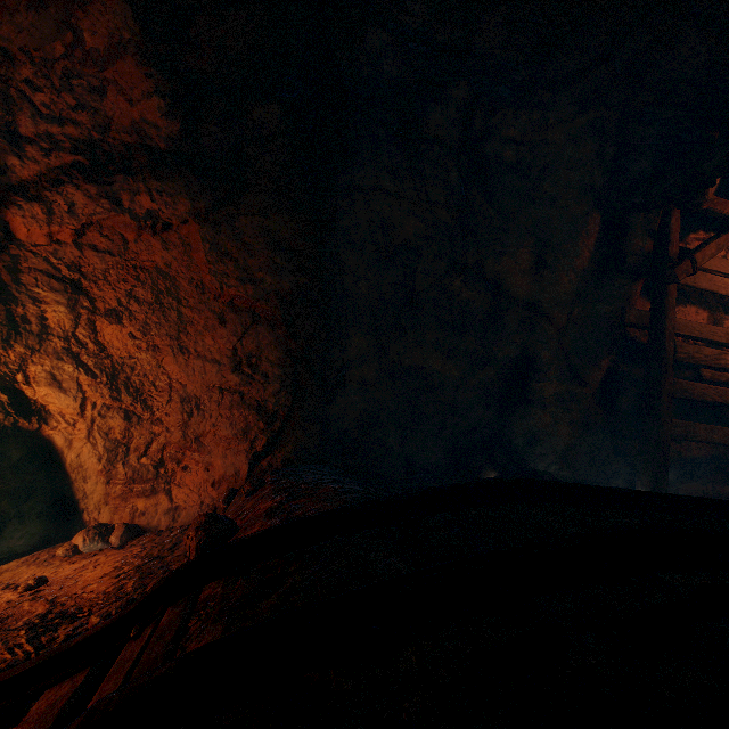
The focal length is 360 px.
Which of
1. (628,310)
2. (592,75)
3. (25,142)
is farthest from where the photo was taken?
(628,310)

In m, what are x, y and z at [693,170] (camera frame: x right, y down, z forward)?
(3.67, -2.17, 4.07)

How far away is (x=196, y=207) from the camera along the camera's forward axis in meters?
3.79

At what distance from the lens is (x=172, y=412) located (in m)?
3.82

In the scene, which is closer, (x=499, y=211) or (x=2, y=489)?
(x=2, y=489)

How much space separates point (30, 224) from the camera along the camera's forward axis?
141 inches

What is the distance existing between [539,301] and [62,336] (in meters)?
5.55

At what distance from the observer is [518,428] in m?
5.08

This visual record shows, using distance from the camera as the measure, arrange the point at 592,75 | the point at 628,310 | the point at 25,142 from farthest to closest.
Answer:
the point at 628,310
the point at 592,75
the point at 25,142

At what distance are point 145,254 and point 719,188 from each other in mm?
7614

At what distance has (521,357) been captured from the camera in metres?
4.93

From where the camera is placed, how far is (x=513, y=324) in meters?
4.87

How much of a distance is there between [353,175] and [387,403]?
9.36ft

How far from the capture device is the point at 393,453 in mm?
3756

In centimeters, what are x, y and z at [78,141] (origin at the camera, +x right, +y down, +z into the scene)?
(-284, -221, 362)

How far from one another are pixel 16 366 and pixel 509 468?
17.5 ft

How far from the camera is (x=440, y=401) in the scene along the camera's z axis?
451cm

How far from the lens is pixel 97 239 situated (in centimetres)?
369

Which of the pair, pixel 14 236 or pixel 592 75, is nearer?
pixel 14 236

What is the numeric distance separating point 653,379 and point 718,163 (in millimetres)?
2424

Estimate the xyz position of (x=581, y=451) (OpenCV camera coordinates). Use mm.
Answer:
(3128, 1256, 5254)

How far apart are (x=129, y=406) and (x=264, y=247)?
2.19 meters

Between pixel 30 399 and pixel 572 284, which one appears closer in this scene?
pixel 30 399
